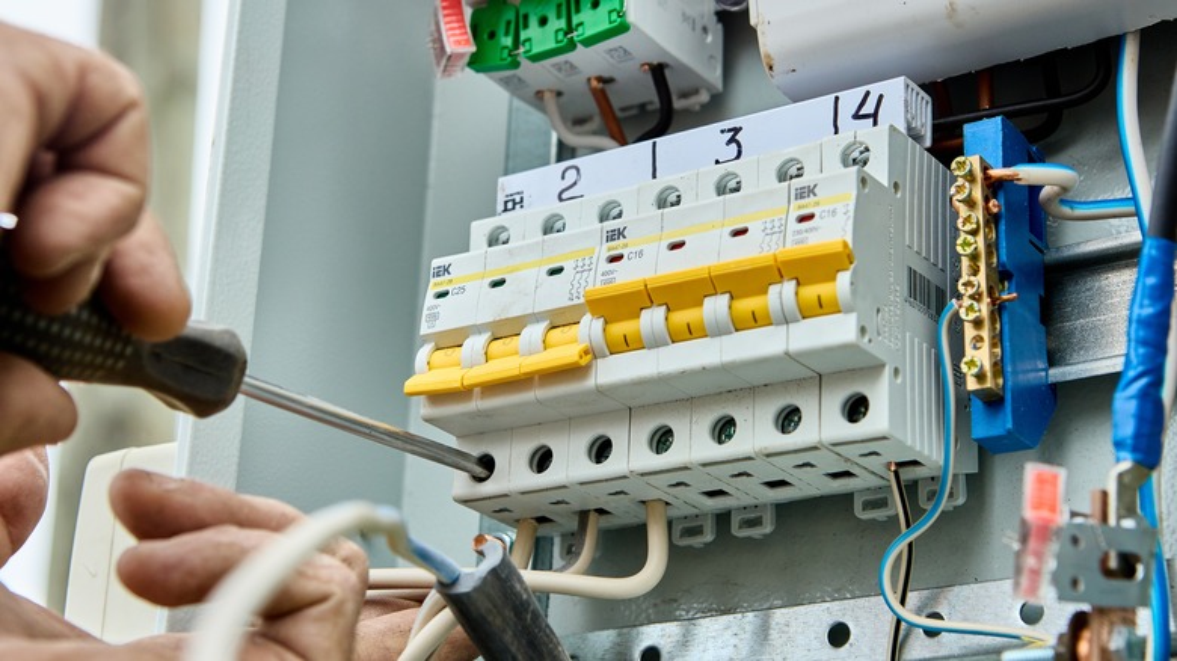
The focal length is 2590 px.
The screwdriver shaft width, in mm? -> 4
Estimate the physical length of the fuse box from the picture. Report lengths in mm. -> 139
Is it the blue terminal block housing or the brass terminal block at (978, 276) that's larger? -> blue terminal block housing
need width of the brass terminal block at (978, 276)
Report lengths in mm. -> 9
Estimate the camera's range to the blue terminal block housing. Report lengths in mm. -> 649
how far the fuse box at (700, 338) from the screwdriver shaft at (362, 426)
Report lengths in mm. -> 88
